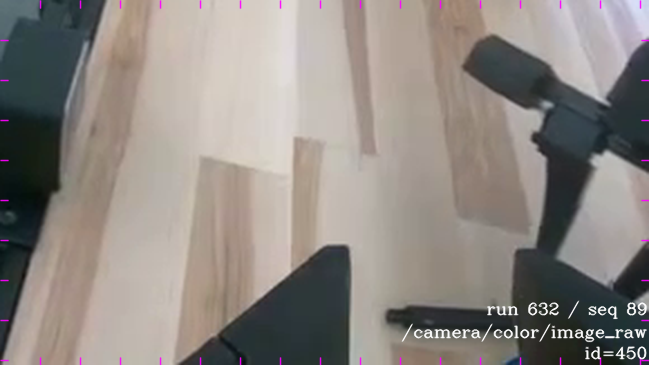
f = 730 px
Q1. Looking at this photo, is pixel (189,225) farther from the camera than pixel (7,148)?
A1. Yes.

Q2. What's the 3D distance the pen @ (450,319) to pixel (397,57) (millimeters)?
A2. 169mm.

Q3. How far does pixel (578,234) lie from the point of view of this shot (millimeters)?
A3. 393mm.

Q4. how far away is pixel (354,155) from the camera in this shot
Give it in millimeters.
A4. 361mm.

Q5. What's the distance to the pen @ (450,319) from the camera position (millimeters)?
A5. 319mm.

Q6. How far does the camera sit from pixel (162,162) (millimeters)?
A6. 313mm.

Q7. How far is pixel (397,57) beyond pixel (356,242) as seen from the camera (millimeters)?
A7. 93mm.

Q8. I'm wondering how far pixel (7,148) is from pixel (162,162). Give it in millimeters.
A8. 74mm.

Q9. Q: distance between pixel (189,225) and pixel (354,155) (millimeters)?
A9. 98mm.

